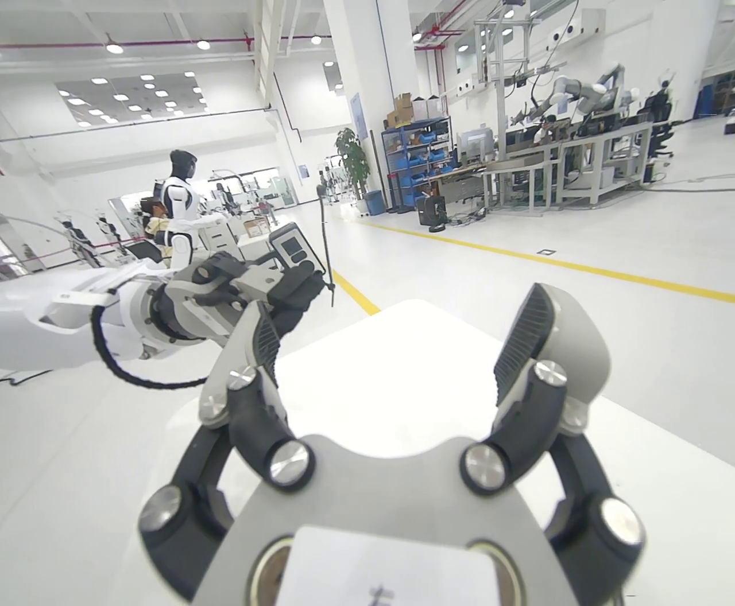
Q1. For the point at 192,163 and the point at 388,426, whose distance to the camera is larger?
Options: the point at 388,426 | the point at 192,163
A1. the point at 192,163

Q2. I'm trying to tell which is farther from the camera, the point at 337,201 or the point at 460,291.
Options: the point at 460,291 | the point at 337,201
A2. the point at 337,201

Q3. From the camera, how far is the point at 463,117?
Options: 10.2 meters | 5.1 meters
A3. 5.1 meters

